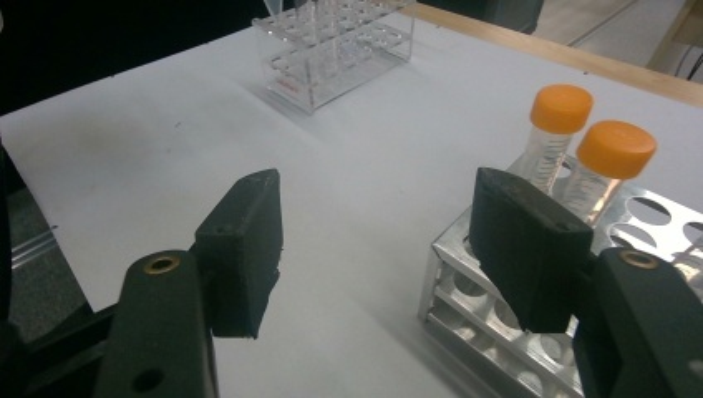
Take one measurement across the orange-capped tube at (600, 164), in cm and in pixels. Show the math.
Real span ~ 1.8 cm
Opposite edges: (579, 148), (622, 181)
Span in pixels = sqrt((622 - 579)**2 + (181 - 148)**2) = 54 px
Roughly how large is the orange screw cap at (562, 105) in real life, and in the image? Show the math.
Real span ~ 2.1 cm
Opposite edges: (553, 133), (569, 84)
Span in pixels = sqrt((569 - 553)**2 + (133 - 84)**2) = 52 px
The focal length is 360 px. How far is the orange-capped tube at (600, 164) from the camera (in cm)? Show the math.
Distance = focal length * real span / span in pixels = 360 * 1.8 / 54 = 12.0 cm
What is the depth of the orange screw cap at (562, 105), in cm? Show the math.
Distance = focal length * real span / span in pixels = 360 * 2.1 / 52 = 14.5 cm
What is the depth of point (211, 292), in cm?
7.3
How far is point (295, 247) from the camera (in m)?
0.252
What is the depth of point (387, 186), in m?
0.289
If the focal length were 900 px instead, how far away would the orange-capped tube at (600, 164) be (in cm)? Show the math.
Distance = focal length * real span / span in pixels = 900 * 1.8 / 54 = 30.0 cm
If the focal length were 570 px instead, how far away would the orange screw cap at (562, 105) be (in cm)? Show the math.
Distance = focal length * real span / span in pixels = 570 * 2.1 / 52 = 23.0 cm
